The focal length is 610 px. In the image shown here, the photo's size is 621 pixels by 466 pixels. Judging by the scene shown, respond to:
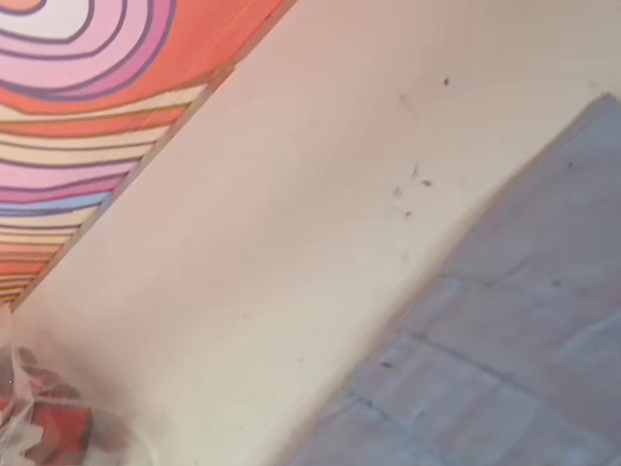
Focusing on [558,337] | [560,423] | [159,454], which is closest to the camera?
[560,423]

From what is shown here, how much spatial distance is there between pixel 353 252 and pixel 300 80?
0.137 m

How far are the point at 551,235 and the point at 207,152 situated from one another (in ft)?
0.846

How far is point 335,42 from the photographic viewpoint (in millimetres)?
453

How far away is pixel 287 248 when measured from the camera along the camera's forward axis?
40.1cm

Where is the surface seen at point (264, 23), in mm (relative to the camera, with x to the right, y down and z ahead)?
(-43, -151, 526)

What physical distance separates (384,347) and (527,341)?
0.197 ft

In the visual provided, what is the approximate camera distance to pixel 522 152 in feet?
1.172

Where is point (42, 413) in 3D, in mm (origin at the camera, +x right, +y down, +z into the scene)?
(-173, 111, 370)

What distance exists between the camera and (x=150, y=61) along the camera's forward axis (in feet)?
1.650

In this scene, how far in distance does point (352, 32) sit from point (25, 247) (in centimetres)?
32.9

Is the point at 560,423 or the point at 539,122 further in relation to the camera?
the point at 539,122

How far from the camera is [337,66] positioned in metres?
0.443

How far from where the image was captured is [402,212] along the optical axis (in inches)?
14.67

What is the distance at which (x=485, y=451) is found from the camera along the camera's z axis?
22.8cm

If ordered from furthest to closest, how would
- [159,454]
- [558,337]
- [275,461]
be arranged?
[159,454] → [275,461] → [558,337]

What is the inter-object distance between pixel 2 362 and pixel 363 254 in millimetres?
273

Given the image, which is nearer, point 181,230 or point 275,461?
point 275,461

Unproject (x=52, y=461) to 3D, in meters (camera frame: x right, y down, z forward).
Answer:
(-0.158, 0.135, 0.352)

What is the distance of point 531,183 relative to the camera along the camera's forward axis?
1.063ft

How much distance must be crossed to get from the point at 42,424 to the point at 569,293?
0.946 ft

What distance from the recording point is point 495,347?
0.259m
